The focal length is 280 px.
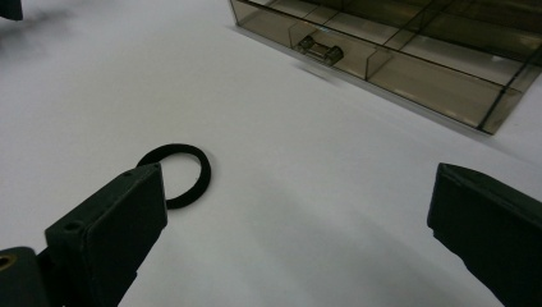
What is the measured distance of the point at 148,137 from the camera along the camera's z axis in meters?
0.196

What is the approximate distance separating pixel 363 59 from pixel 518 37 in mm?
106

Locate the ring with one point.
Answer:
(182, 174)

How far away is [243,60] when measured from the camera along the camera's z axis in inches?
9.20

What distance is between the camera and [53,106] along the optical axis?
0.799ft

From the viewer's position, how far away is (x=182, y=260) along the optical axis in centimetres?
13.5

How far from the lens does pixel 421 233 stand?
12.3cm

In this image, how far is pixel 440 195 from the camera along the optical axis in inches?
3.24

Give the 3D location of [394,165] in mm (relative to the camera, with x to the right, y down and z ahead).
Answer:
(66, 7, 147)

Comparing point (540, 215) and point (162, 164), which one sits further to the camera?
point (162, 164)

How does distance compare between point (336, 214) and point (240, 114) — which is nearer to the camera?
point (336, 214)

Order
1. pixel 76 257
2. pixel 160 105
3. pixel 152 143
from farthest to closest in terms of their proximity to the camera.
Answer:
pixel 160 105 → pixel 152 143 → pixel 76 257

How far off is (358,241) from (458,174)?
0.061m

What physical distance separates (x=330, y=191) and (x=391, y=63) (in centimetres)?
8.5

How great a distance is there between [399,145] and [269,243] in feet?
0.294

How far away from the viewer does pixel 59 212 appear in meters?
0.167

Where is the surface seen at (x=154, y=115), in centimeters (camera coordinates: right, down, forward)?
(-8.8, -2.8, 20.9)

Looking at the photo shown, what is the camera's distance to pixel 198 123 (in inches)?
7.68
